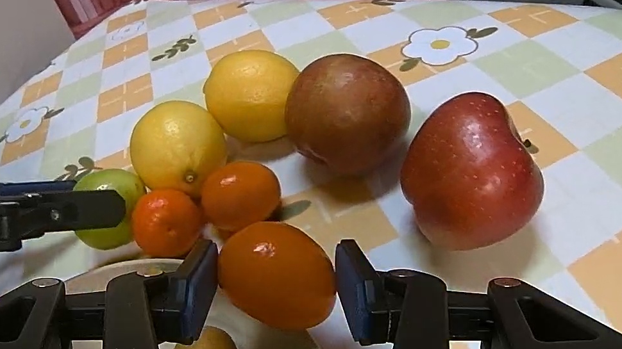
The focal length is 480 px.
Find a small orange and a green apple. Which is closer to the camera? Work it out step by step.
Small orange: at (272, 269), depth ≈ 13.5 cm
Green apple: at (126, 182), depth ≈ 25.5 cm
Compare the depths: 13.5 < 25.5
Answer: small orange
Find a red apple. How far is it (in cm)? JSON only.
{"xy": [471, 179], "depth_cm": 17.0}
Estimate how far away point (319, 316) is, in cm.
14.0
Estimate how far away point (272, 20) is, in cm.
45.1
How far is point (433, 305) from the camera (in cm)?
8.5
